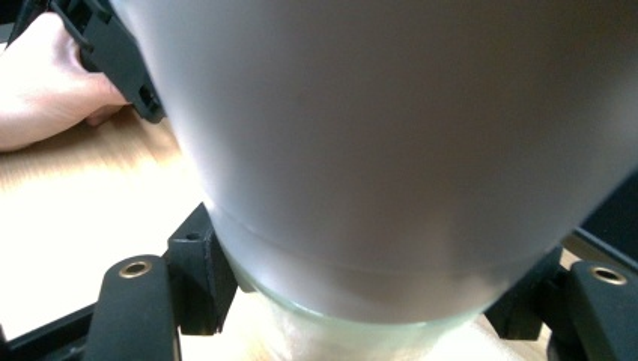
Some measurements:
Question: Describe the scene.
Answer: A large, smooth, greyish-white tapered container fills most of the view, with a paler greenish rim or base at its lower end. Black gripper jaws with brass-coloured fittings sit on either side of it, over a light wood-grain surface. A hand is at the upper left beside a black device part, and the light is very bright on the left.

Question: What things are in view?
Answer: A greyish-white tapered container, black gripper jaws, a hand, a black device part and a light wood-grain surface.

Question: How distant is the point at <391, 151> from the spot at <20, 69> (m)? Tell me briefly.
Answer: About 0.233 meters apart.

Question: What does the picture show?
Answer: A close-up of a smooth greyish-white container between black gripper jaws above a light wooden surface, with a hand at the upper left.

